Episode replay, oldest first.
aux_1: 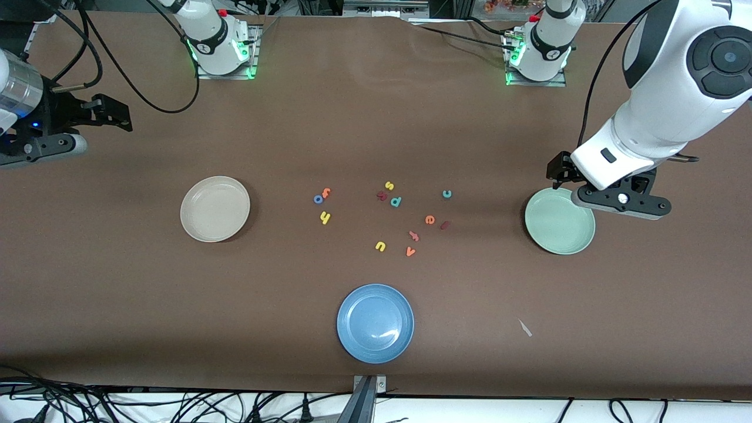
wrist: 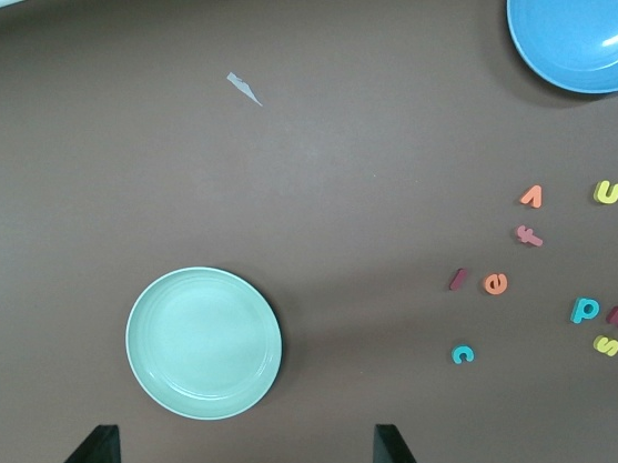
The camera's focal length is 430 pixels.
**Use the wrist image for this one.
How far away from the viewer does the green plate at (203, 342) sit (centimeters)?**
55.4

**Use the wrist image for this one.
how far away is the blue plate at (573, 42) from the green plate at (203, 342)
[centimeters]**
54.7

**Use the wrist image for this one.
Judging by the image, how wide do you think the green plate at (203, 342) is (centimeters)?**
19.9

